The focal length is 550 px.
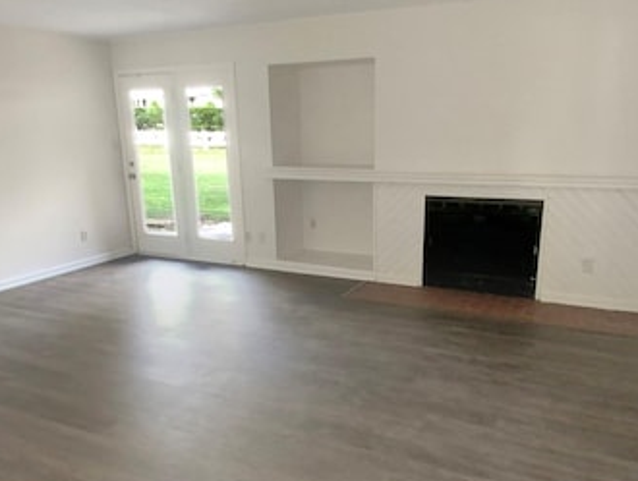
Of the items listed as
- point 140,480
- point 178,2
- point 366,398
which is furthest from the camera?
point 178,2

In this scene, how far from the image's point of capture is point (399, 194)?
504 centimetres

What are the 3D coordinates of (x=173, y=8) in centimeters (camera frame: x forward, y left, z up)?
(455, 117, 186)

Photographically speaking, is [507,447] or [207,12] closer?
[507,447]

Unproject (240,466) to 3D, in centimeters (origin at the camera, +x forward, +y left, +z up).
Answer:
(242, 35, -102)

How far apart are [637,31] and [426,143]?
1.74 metres

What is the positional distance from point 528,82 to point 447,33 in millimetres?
780

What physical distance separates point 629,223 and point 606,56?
126 centimetres

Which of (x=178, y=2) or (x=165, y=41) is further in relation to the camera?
(x=165, y=41)

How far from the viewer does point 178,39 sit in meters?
5.87

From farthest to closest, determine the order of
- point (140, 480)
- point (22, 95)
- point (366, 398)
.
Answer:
point (22, 95), point (366, 398), point (140, 480)

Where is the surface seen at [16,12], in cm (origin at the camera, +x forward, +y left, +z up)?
(460, 244, 183)

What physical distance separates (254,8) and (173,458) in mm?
3622

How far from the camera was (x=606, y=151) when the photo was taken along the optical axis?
4.19m

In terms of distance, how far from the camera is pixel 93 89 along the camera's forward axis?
6.15 meters

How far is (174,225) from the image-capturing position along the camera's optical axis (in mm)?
6446

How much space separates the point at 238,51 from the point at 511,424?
14.4ft

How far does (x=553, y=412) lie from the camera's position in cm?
277

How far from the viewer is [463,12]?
4498mm

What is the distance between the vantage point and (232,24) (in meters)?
5.41

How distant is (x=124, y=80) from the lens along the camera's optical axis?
631 cm

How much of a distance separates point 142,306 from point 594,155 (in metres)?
3.87

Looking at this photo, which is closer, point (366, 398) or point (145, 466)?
point (145, 466)
